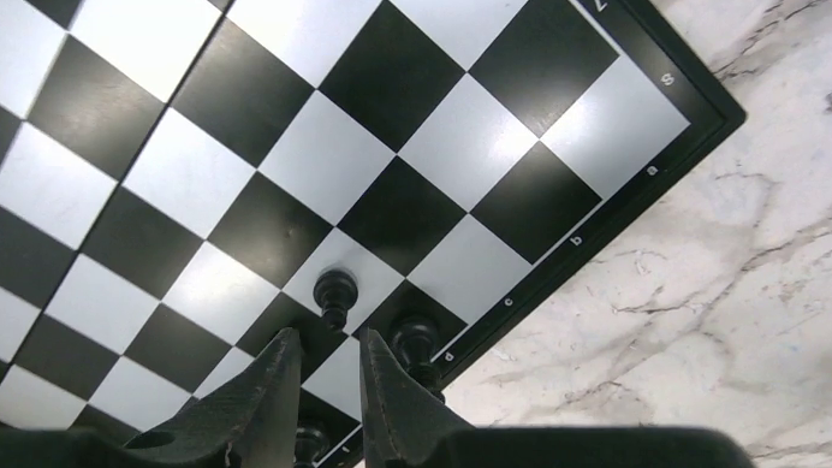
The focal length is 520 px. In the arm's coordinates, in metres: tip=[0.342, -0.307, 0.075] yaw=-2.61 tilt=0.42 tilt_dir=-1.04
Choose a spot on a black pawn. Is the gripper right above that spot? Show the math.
Black pawn: pixel (337, 285)
Where the gripper would land: (332, 282)
Error right in the image ~ 0.002 m
Error up in the image ~ -0.001 m
Image right, in the arm's axes = (cos(yaw), sin(yaw)) = (cos(-2.61), sin(-2.61)) = (-0.862, -0.507)
Image up, in the arm's axes = (-sin(yaw), cos(yaw)) = (0.507, -0.862)
Move = error right * image right + error up * image up = 0.002 * (-0.862, -0.507) + (-0.001) * (0.507, -0.862) = (-0.002, 0.000) m
Target = tip + move = (0.342, -0.307) + (-0.002, 0.000) = (0.340, -0.307) m
Length of the move = sqrt((-0.002)**2 + 0.000**2) = 0.002 m
Lined up (within 0.02 m)? 0.002 < 0.02, so yes
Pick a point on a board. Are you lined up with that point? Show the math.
Board: pixel (146, 146)
Where the gripper would land: (332, 282)
Error right in the image ~ -0.058 m
Error up in the image ~ 0.047 m
Image right, in the arm's axes = (cos(yaw), sin(yaw)) = (cos(-2.61), sin(-2.61)) = (-0.862, -0.507)
Image up, in the arm's axes = (-sin(yaw), cos(yaw)) = (0.507, -0.862)
Move = error right * image right + error up * image up = -0.058 * (-0.862, -0.507) + 0.047 * (0.507, -0.862) = (0.074, -0.011) m
Target = tip + move = (0.342, -0.307) + (0.074, -0.011) = (0.416, -0.318) m
Length of the move = sqrt(0.074**2 + (-0.011)**2) = 0.075 m
Lined up (within 0.02 m)? 0.075 >= 0.02, so no
